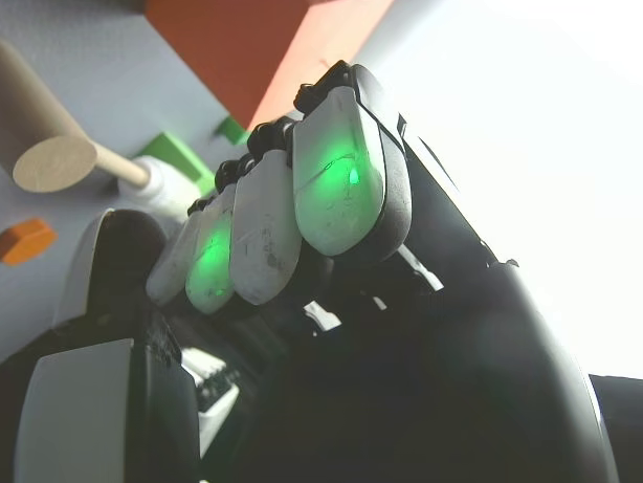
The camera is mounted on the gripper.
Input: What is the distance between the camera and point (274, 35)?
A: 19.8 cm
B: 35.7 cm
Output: A: 19.8 cm
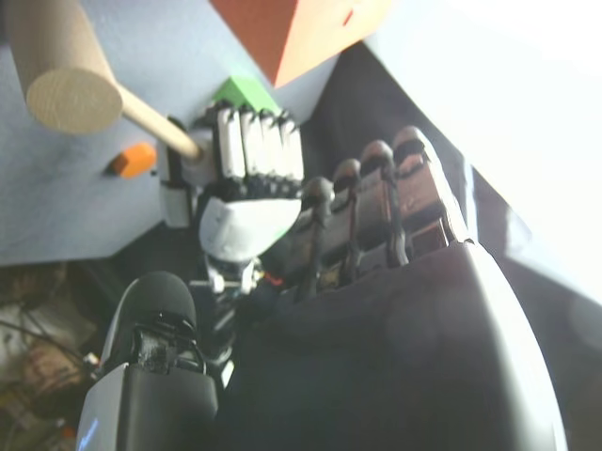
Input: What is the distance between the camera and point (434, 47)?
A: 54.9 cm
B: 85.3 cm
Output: A: 54.9 cm
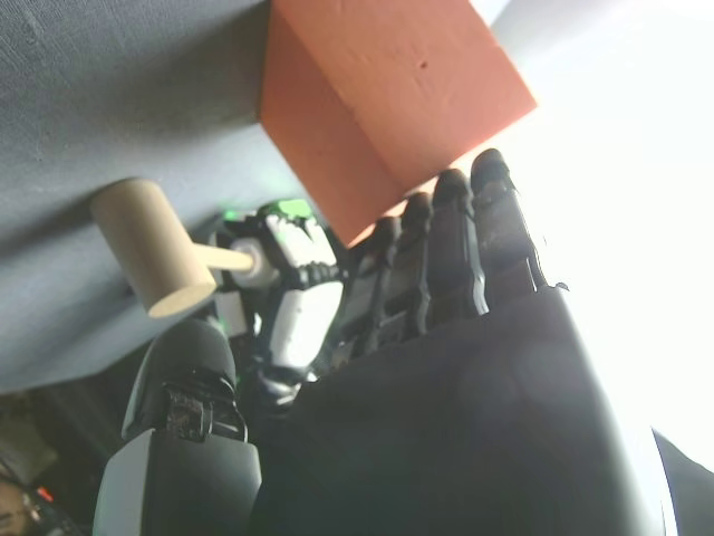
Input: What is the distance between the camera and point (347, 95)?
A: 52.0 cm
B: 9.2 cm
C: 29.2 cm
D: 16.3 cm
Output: D: 16.3 cm
